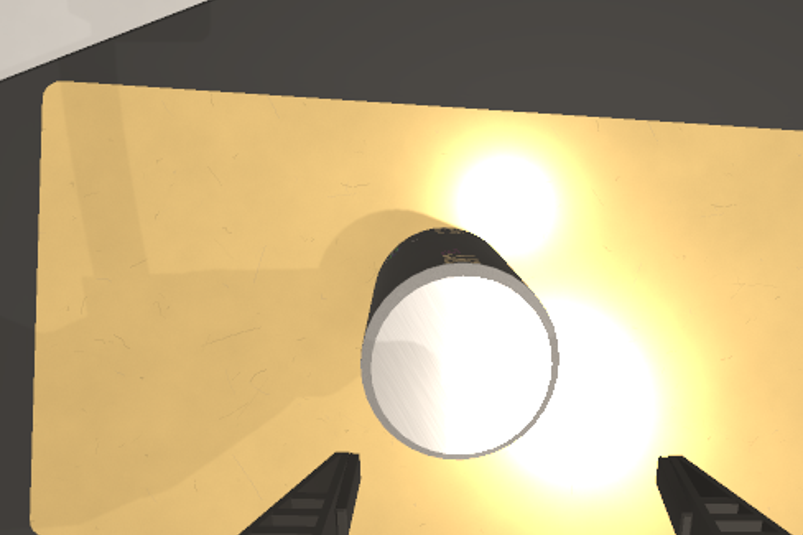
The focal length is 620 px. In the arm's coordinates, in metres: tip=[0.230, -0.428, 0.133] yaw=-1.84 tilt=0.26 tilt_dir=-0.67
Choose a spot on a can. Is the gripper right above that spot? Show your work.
Can: at (456, 348)
Where the gripper would land: (473, 360)
Offset right in the image ≈ -0.005 m
Offset up in the image ≈ 0.005 m
Image right, in the arm's axes = (cos(yaw), sin(yaw)) = (cos(-1.84), sin(-1.84)) = (-0.266, -0.964)
Image up, in the arm's axes = (-sin(yaw), cos(yaw)) = (0.964, -0.266)
Move = offset right × image right + offset up × image up = -0.005 × (-0.266, -0.964) + 0.005 × (0.964, -0.266) = (0.006, 0.003) m
New position = tip + move = (0.230, -0.428) + (0.006, 0.003) = (0.236, -0.425) m
Length of the move = √(0.006² + 0.003²) = 0.007 m
Lined up (within 0.02 m)? 0.007 < 0.02, so yes
